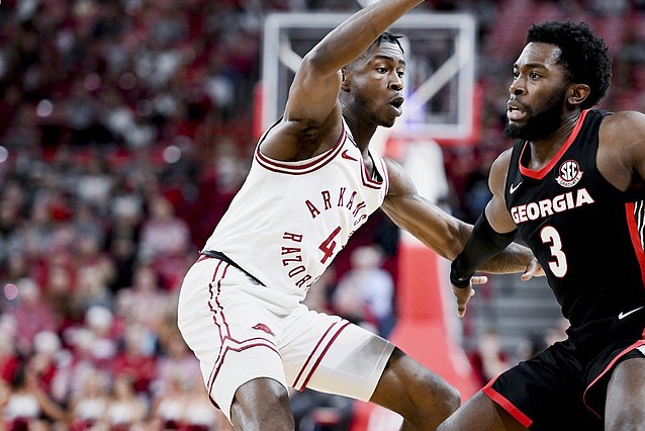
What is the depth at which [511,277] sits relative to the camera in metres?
30.1

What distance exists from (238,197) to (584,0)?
2794 centimetres

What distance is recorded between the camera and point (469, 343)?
28.4m

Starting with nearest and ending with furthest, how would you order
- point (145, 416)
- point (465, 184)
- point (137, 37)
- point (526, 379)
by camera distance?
1. point (526, 379)
2. point (145, 416)
3. point (465, 184)
4. point (137, 37)

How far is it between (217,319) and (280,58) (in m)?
15.7

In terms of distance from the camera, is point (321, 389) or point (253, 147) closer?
point (321, 389)

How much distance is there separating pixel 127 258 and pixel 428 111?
6001mm

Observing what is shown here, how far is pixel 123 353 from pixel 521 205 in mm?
16098

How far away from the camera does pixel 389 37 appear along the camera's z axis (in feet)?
36.8

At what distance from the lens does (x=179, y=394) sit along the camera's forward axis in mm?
24562

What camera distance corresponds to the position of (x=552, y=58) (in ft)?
33.4

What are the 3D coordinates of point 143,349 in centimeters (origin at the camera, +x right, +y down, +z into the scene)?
(-206, 153, 2574)

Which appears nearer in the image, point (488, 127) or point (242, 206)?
point (242, 206)

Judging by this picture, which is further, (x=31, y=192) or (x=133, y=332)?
(x=31, y=192)

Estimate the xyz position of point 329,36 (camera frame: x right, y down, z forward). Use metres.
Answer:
(0.03, -0.78, 9.81)

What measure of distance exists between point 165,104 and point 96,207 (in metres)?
5.26

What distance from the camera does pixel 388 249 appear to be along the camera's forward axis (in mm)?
29382

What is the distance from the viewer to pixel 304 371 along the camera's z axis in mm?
10809

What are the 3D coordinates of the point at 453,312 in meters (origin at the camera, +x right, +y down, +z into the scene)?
(1.56, 1.15, 26.76)

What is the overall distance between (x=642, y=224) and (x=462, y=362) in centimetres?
1294

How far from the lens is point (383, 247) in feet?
96.7

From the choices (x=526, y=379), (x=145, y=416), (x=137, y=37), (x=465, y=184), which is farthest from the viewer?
(x=137, y=37)

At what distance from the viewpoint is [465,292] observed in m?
12.2
